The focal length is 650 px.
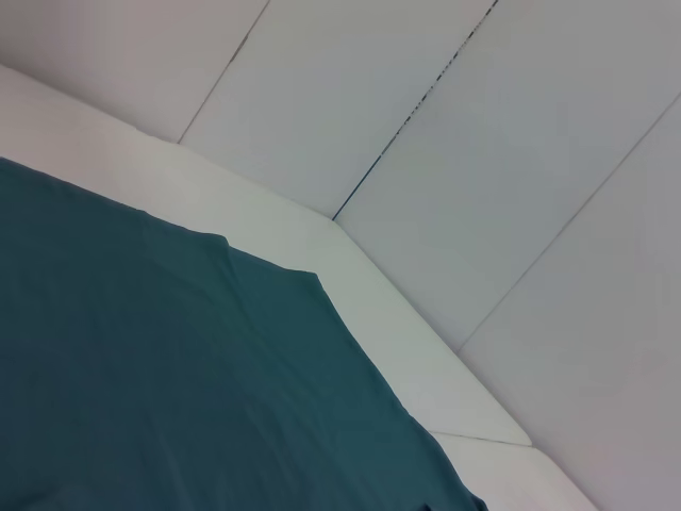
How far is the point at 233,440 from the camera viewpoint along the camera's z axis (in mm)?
454

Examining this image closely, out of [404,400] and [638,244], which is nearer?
[404,400]

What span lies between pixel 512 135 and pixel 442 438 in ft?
1.889

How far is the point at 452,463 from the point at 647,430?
336mm

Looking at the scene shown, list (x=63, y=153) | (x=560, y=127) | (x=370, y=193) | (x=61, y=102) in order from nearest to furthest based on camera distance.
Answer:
1. (x=63, y=153)
2. (x=61, y=102)
3. (x=560, y=127)
4. (x=370, y=193)

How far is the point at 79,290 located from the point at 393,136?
848 mm

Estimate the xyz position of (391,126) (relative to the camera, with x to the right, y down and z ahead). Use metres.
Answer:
(0.108, -0.251, 1.215)

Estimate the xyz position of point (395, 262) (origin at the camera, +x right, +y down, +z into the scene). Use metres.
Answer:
(0.112, 0.004, 1.175)

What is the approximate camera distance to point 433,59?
1171mm

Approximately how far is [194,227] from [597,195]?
601 millimetres

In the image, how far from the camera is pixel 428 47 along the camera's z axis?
1148 mm

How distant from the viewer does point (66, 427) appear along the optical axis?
14.32 inches

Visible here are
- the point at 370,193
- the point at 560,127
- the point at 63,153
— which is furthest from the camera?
the point at 370,193

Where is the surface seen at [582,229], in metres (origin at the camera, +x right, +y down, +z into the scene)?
(0.373, -0.046, 0.977)

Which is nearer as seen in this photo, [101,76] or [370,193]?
[101,76]

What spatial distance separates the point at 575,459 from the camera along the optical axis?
2.949ft

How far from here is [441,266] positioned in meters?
1.115

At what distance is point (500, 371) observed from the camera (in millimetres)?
1002

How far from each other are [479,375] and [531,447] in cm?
14.7

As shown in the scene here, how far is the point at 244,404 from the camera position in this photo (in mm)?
502

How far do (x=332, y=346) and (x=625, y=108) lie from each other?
60.4cm

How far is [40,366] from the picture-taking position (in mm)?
392

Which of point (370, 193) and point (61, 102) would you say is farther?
point (370, 193)
